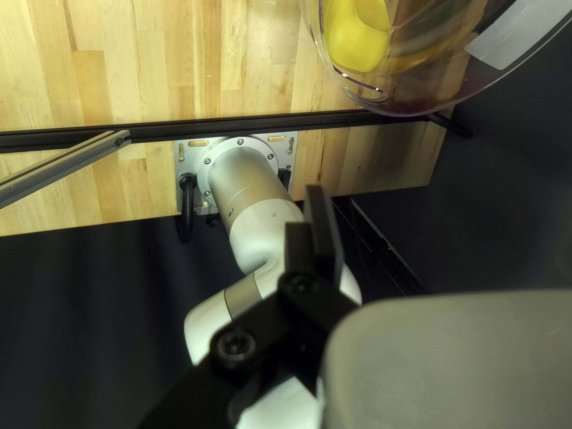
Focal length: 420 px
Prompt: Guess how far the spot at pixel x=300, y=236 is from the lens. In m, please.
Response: 0.126 m

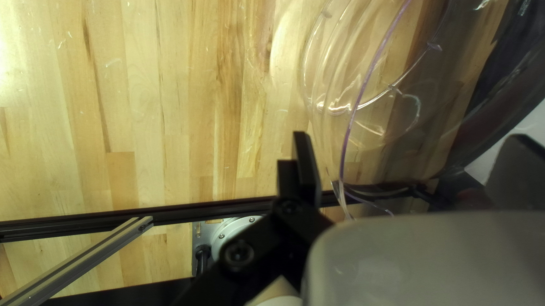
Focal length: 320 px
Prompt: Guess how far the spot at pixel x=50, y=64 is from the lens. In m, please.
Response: 0.351 m

